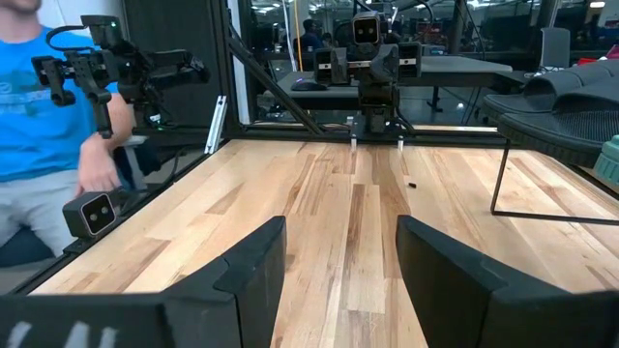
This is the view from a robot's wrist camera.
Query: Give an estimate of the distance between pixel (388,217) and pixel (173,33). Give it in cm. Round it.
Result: 295 centimetres.
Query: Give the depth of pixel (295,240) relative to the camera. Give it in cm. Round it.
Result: 39 centimetres.
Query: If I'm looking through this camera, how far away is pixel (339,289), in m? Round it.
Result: 0.32 metres.
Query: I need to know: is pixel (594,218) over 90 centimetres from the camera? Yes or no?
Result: No.
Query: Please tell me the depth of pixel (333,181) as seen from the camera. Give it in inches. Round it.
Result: 22 inches.
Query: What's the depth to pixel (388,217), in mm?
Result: 444 millimetres.
